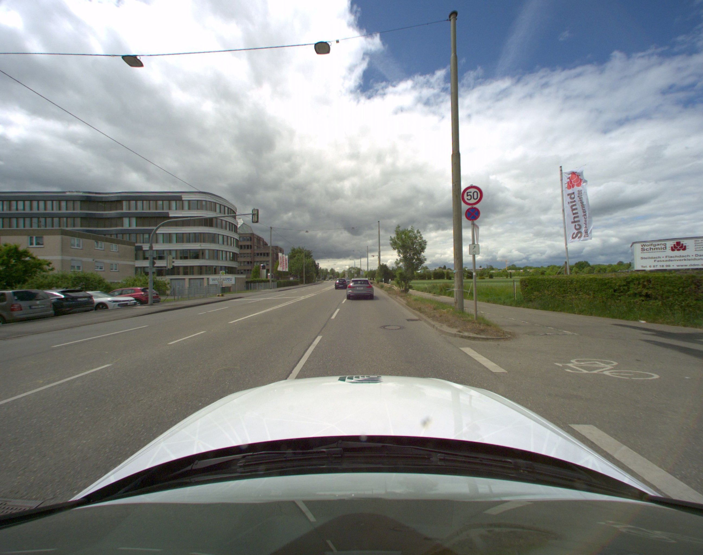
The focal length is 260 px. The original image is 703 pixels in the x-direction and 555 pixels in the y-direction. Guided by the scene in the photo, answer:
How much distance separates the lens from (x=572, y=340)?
6525mm

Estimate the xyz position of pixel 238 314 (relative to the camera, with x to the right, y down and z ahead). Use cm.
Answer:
(-544, 175, 1216)

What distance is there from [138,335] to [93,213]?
225 ft

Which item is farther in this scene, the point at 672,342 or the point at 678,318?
the point at 678,318

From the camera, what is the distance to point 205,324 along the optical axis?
9367mm

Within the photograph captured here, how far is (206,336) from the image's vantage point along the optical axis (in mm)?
7112

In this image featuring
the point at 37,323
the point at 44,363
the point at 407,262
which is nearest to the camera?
the point at 44,363

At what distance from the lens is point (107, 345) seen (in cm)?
669

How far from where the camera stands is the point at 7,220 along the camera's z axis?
53.6 m

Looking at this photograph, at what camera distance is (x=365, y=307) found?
1343cm

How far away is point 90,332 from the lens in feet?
29.7

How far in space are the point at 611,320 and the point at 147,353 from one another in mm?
14923

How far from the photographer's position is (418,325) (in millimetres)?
8180

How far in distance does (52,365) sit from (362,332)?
21.2 feet

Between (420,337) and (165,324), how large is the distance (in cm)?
981

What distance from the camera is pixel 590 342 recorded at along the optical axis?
6.44 metres

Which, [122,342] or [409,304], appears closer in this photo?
[122,342]

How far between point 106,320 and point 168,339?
8093 mm

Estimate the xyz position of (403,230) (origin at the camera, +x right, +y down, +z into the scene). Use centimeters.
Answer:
(357, -345, 2015)

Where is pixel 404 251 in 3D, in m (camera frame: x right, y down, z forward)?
(3.38, -1.66, 18.39)

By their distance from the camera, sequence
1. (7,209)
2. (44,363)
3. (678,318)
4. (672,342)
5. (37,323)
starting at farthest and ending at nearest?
(7,209), (37,323), (678,318), (672,342), (44,363)

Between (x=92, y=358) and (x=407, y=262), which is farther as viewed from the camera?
(x=407, y=262)

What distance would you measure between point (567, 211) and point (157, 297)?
27.8m
